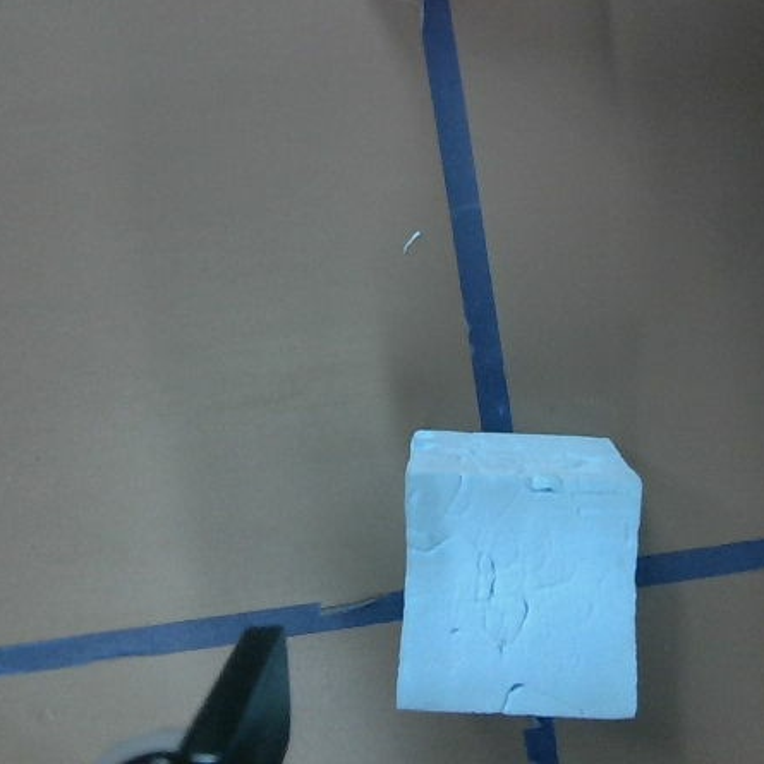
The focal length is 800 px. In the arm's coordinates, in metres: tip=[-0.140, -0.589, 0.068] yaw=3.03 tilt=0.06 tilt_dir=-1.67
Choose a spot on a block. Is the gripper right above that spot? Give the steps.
Block: pixel (519, 577)
Where the gripper would land: (515, 585)
Error right in the image ≈ 0.001 m
Error up in the image ≈ 0.002 m
Image right, in the arm's axes = (cos(yaw), sin(yaw)) = (cos(3.03), sin(3.03)) = (-0.994, 0.111)
Image up, in the arm's axes = (-sin(yaw), cos(yaw)) = (-0.111, -0.994)
Move = error right × image right + error up × image up = 0.001 × (-0.994, 0.111) + 0.002 × (-0.111, -0.994) = (-0.001, -0.002) m
New position = tip + move = (-0.140, -0.589) + (-0.001, -0.002) = (-0.141, -0.591) m
Distance to move = √((-0.001)² + (-0.002)²) = 0.002 m
Lined up (within 0.02 m)? 0.002 < 0.02, so yes
